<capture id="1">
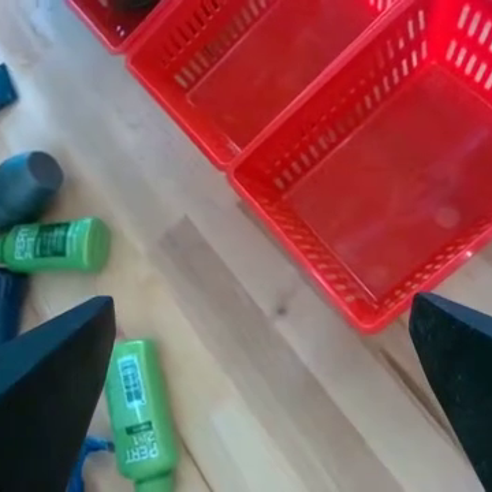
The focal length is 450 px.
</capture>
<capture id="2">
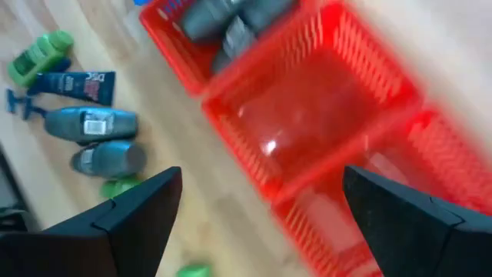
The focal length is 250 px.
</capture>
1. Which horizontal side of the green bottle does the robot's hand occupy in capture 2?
right
